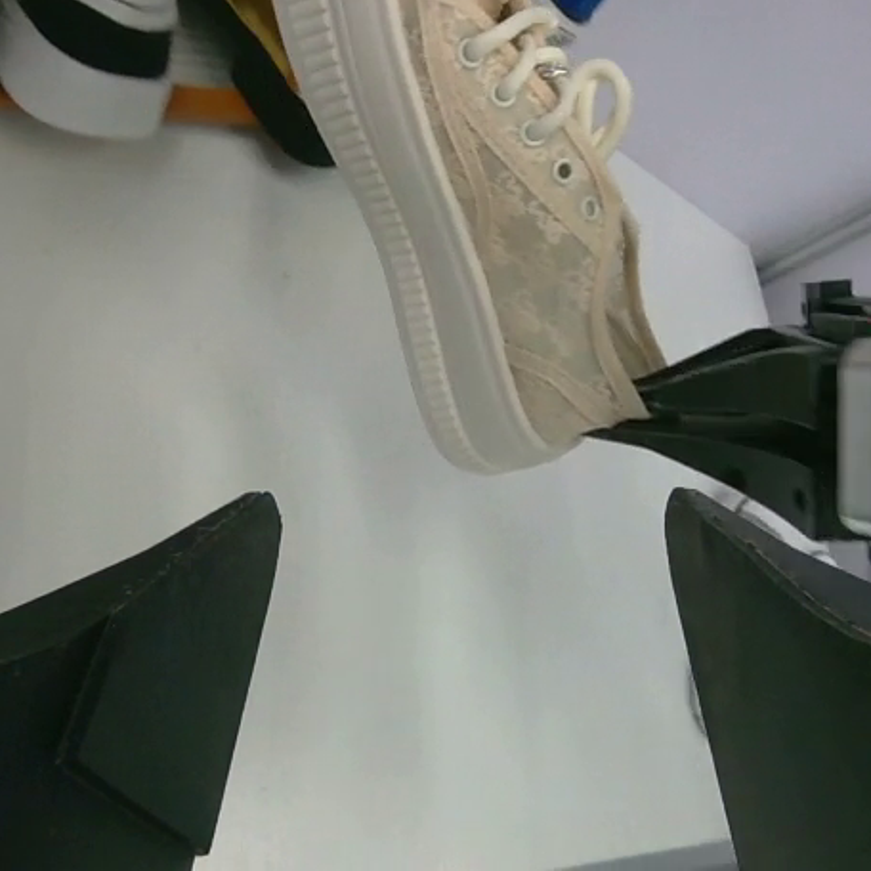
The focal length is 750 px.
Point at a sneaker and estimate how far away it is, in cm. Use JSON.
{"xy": [465, 140], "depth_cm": 23.5}
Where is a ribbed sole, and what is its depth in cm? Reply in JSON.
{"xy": [337, 10], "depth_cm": 23.0}
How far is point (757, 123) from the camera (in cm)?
84.3
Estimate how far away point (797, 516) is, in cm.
21.5
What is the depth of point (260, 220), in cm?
46.9
